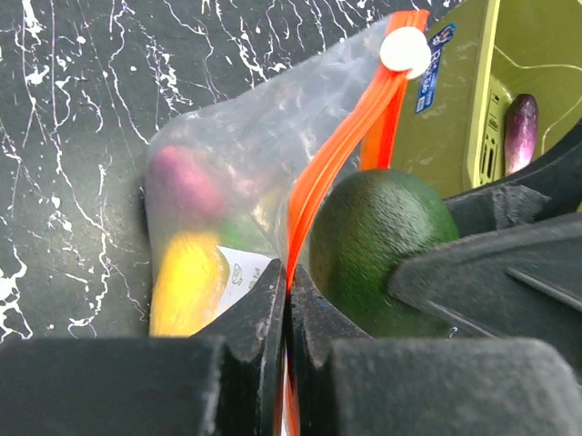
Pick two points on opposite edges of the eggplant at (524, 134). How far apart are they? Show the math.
Real span ≈ 4.5 cm
Endpoints: (505, 134), (537, 135)
Span in the image = √((537 - 505)² + (135 - 134)²) = 32 px
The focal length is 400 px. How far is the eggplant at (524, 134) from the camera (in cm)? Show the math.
Distance = focal length × real span / span in the image = 400 × 4.5 / 32 = 56.2 cm
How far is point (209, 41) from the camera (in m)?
0.42
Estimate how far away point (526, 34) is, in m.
0.53
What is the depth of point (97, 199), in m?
0.34
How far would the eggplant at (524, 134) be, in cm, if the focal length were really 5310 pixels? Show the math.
Distance = focal length × real span / span in the image = 5310 × 4.5 / 32 = 746.7 cm
